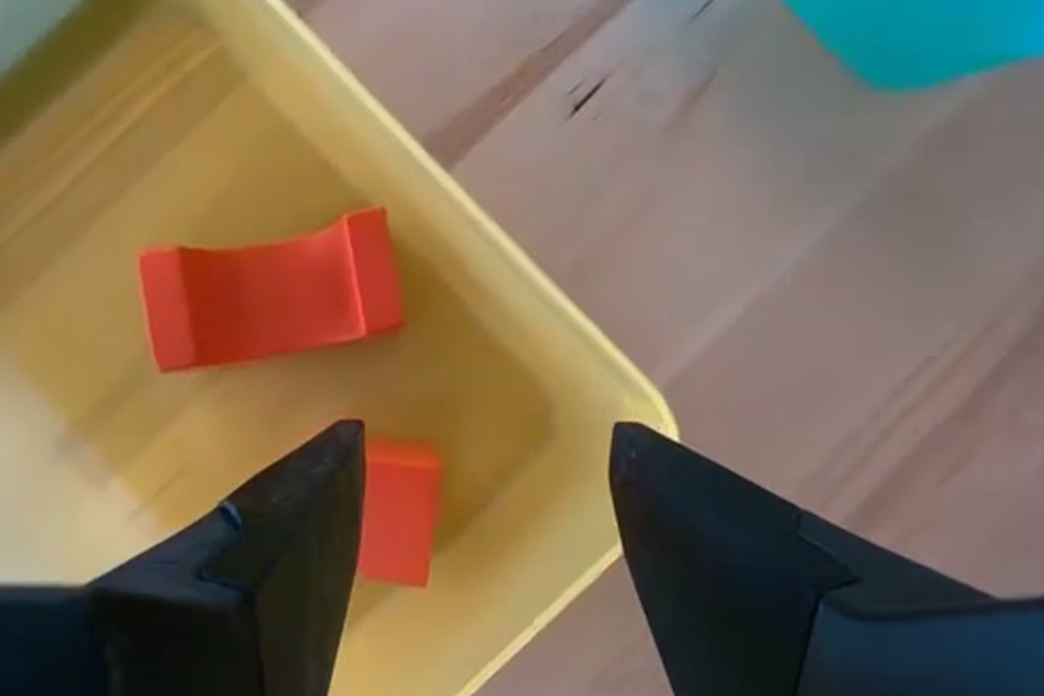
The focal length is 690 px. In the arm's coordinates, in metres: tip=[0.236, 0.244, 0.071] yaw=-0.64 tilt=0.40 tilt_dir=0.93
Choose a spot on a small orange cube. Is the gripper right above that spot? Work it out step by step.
Small orange cube: at (401, 500)
Going straight down, the gripper lands at: (474, 420)
Error right in the image ≈ -0.019 m
Error up in the image ≈ -0.017 m
Image right, in the arm's axes = (cos(yaw), sin(yaw)) = (cos(-0.64), sin(-0.64)) = (0.802, -0.597)
Image up, in the arm's axes = (-sin(yaw), cos(yaw)) = (0.597, 0.802)
Move = error right * image right + error up * image up = -0.019 * (0.802, -0.597) + (-0.017) * (0.597, 0.802) = (-0.025, -0.002) m
Target = tip + move = (0.236, 0.244) + (-0.025, -0.002) = (0.211, 0.242) m
Length of the move = sqrt((-0.025)^2 + (-0.002)^2) = 0.025 m
Lined up (within 0.02 m)? 0.025 >= 0.02, so no
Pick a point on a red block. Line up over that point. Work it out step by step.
Red block: at (266, 300)
Going straight down, the gripper lands at: (474, 420)
Error right in the image ≈ -0.052 m
Error up in the image ≈ 0.031 m
Image right, in the arm's axes = (cos(yaw), sin(yaw)) = (cos(-0.64), sin(-0.64)) = (0.802, -0.597)
Image up, in the arm's axes = (-sin(yaw), cos(yaw)) = (0.597, 0.802)
Move = error right * image right + error up * image up = -0.052 * (0.802, -0.597) + 0.031 * (0.597, 0.802) = (-0.023, 0.056) m
Target = tip + move = (0.236, 0.244) + (-0.023, 0.056) = (0.213, 0.300) m
Length of the move = sqrt((-0.023)^2 + 0.056^2) = 0.061 m
Lined up before the move (within 0.02 m)? 0.061 >= 0.02, so no
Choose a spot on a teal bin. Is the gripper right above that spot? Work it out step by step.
Teal bin: at (926, 15)
Going straight down, the gripper lands at: (474, 420)
Error right in the image ≈ 0.108 m
Error up in the image ≈ 0.098 m
Image right, in the arm's axes = (cos(yaw), sin(yaw)) = (cos(-0.64), sin(-0.64)) = (0.802, -0.597)
Image up, in the arm's axes = (-sin(yaw), cos(yaw)) = (0.597, 0.802)
Move = error right * image right + error up * image up = 0.108 * (0.802, -0.597) + 0.098 * (0.597, 0.802) = (0.145, 0.014) m
Target = tip + move = (0.236, 0.244) + (0.145, 0.014) = (0.381, 0.258) m
Length of the move = sqrt(0.145^2 + 0.014^2) = 0.146 m
Lined up (within 0.02 m)? 0.146 >= 0.02, so no
